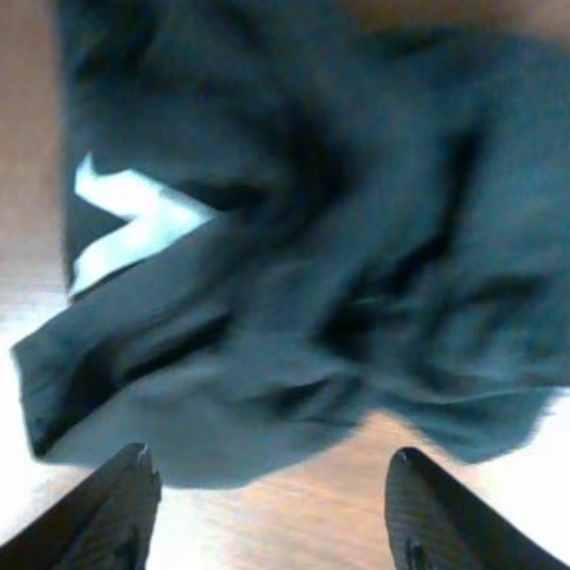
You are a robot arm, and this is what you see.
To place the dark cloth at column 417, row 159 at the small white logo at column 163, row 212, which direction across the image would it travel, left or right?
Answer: left
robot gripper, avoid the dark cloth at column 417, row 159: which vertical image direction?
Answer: down
